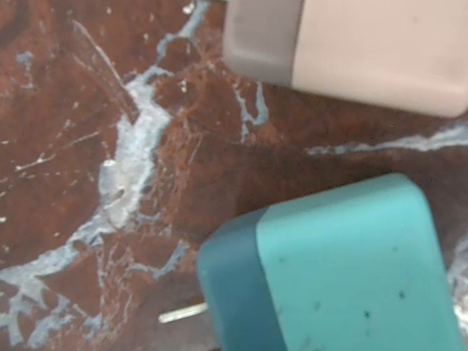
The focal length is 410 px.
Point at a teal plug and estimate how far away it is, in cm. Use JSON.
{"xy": [321, 273], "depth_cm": 7.5}
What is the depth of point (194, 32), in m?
0.101
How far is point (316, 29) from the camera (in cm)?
7.0
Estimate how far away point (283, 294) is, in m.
0.077
